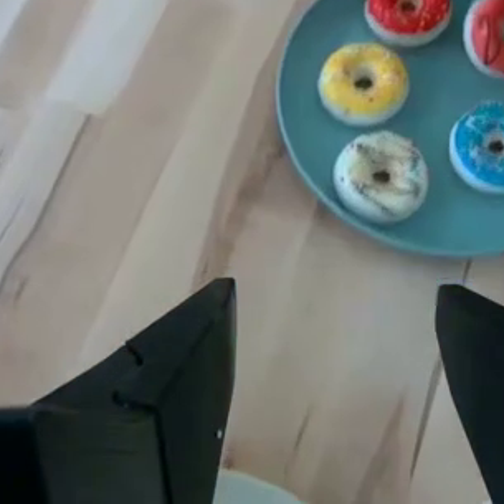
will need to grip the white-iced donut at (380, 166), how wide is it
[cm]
Around 4.8 centimetres
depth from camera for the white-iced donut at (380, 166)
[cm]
Around 27.8 centimetres
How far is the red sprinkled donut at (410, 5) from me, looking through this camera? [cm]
Around 31.1 centimetres
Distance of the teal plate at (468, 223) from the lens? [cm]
Around 28.1 centimetres
